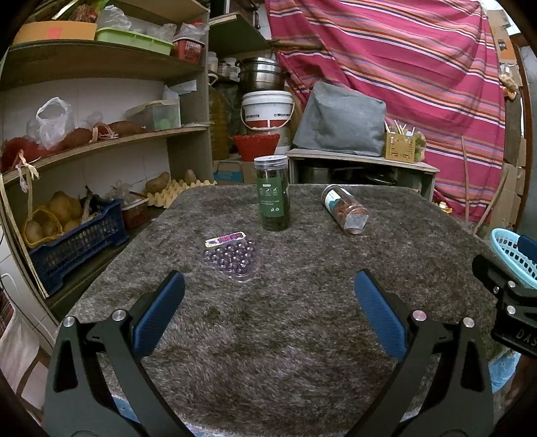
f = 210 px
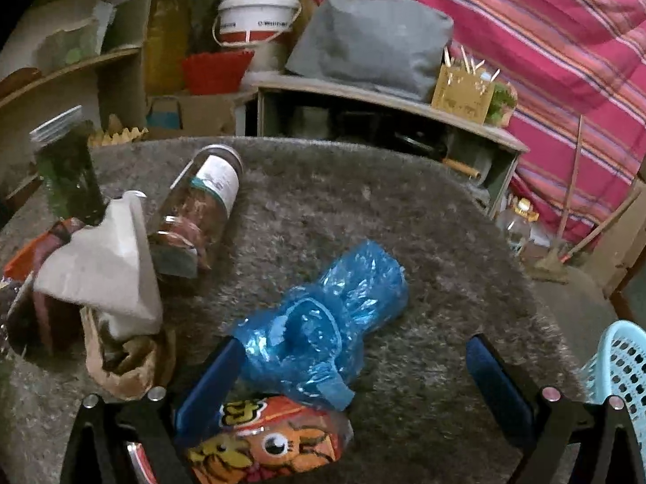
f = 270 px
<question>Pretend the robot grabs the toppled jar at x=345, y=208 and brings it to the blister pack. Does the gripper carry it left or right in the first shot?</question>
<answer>left</answer>
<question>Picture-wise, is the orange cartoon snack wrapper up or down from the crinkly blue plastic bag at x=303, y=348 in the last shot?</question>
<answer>down</answer>
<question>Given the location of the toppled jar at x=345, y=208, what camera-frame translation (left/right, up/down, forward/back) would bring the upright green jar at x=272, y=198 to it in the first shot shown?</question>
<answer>right: 13.2 centimetres, then down: 1.7 centimetres, then back: 0.2 centimetres</answer>
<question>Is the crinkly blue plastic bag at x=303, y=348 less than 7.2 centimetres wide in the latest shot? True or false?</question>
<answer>true</answer>
